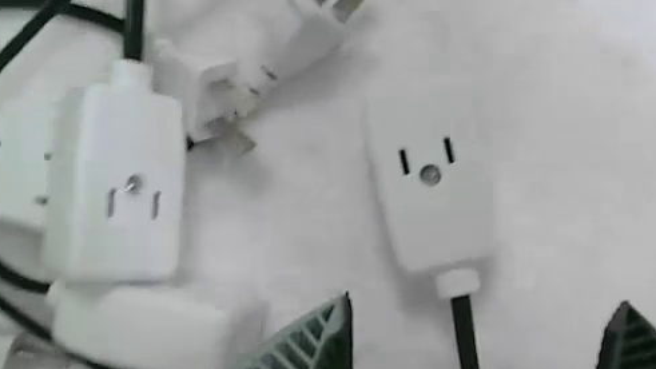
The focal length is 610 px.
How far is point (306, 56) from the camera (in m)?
0.166
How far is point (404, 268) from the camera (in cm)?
16.5
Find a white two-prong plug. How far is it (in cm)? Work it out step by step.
Pixel: (221, 90)
Opposite edges: (174, 95), (358, 7)
Apparent size = √((358 − 174)² + (95 − 7)²) = 204 px
True size ≈ 5.7 cm
Depth = focal length × true size ÷ apparent size = 610 × 5.7 ÷ 204 = 17.0 cm
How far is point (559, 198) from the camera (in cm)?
16.0
